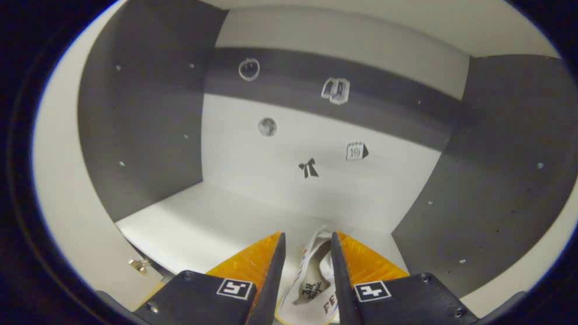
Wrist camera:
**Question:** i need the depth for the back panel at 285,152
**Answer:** Around 35 centimeters.

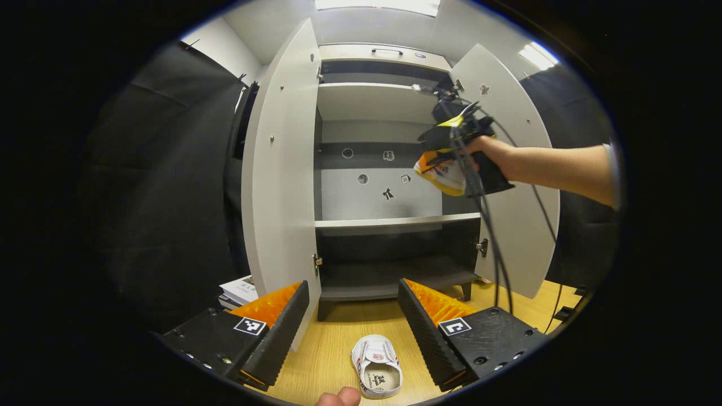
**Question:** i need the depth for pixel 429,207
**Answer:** Around 69 centimeters.

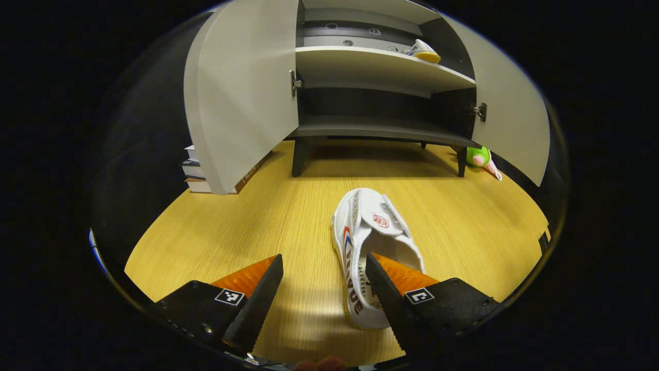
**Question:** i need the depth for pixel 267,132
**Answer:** Around 17 centimeters.

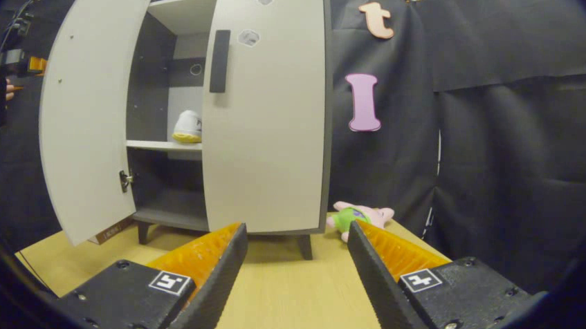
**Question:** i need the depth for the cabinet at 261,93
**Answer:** Around 41 centimeters.

